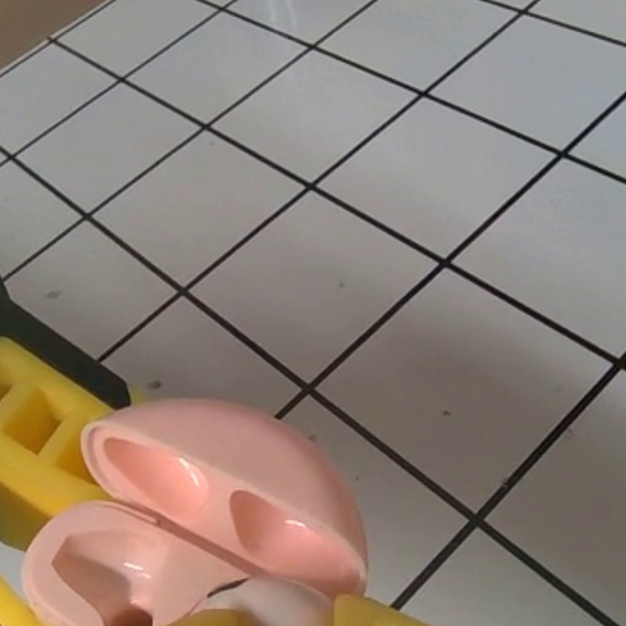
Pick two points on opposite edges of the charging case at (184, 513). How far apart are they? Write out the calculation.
Actual span ≈ 4.8 cm
Endpoints: (27, 550), (339, 478)
Span in pixels = √((339 − 27)² + (550 − 478)²) = 320 px
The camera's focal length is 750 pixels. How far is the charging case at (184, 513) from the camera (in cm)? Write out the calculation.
Distance = focal length × actual span / span in pixels = 750 × 4.8 / 320 = 11.2 cm
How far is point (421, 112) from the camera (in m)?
0.455
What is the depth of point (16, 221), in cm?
47.7
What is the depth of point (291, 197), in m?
0.437
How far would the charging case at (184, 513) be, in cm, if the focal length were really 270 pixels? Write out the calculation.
Distance = focal length × actual span / span in pixels = 270 × 4.8 / 320 = 4.0 cm
